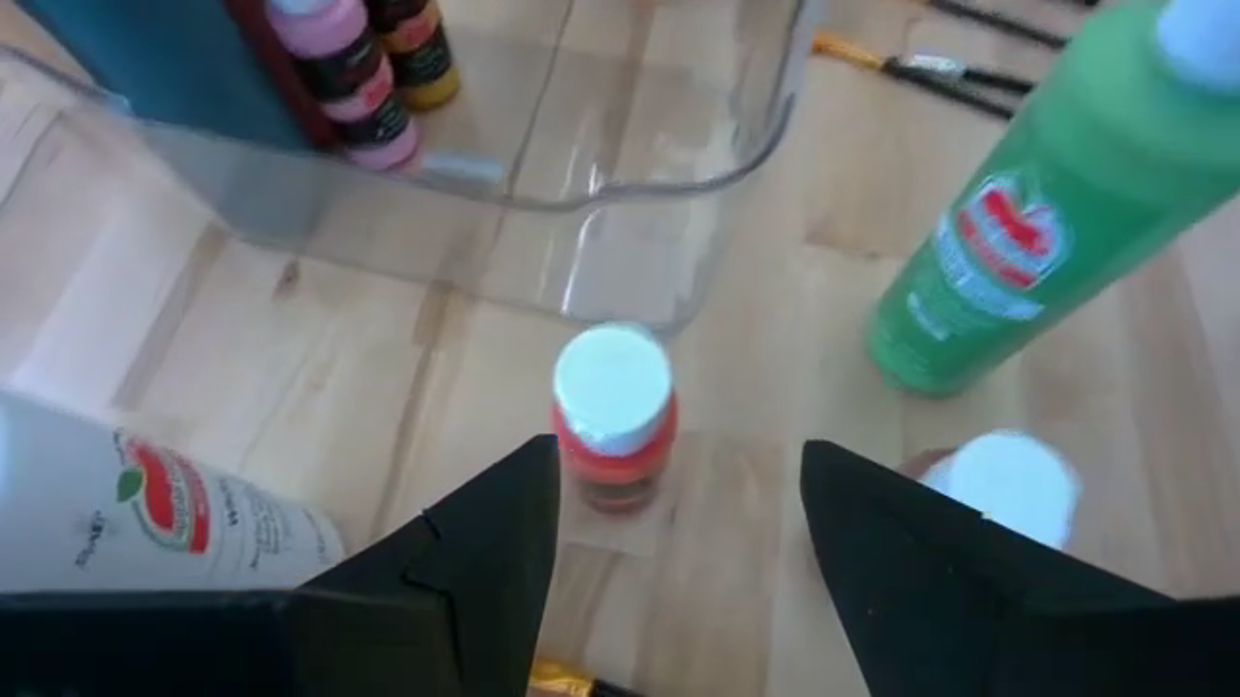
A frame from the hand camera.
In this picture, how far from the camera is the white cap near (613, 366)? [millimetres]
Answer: Approx. 143 millimetres
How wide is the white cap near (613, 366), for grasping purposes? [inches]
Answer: Approx. 1.0 inches
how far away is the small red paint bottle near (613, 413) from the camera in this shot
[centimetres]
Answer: Approx. 14.0 centimetres
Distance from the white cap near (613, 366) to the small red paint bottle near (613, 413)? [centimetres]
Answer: Approx. 1.1 centimetres
